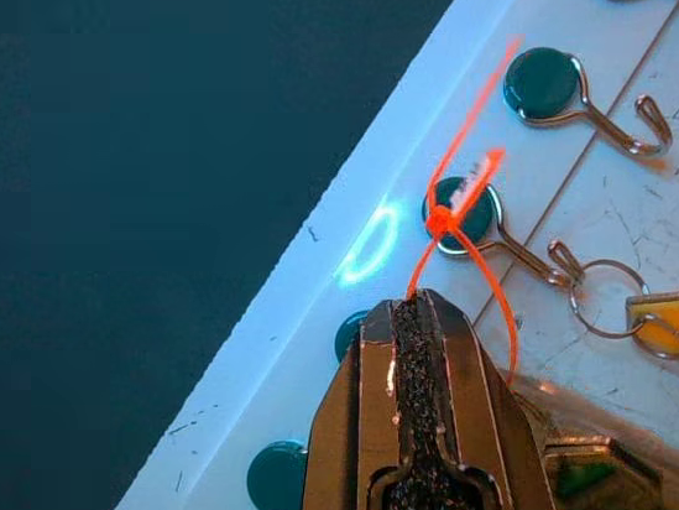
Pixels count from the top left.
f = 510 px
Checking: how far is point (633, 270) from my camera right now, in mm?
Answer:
127 mm
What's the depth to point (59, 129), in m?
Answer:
0.171 m
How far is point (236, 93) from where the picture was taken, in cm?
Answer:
16.1 cm
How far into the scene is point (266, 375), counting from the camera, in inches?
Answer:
5.7 in
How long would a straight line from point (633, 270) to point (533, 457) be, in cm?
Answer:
8.6 cm
